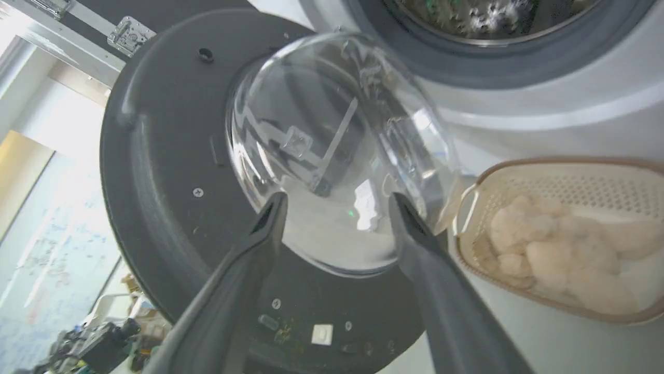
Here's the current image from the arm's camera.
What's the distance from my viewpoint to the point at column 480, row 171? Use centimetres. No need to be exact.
about 61 cm

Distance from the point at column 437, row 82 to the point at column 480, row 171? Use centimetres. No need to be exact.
about 29 cm

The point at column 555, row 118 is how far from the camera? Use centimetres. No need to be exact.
about 36 cm

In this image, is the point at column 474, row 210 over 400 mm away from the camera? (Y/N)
Y

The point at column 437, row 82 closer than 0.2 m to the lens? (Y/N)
N

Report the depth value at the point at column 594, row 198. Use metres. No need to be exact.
about 0.43 m

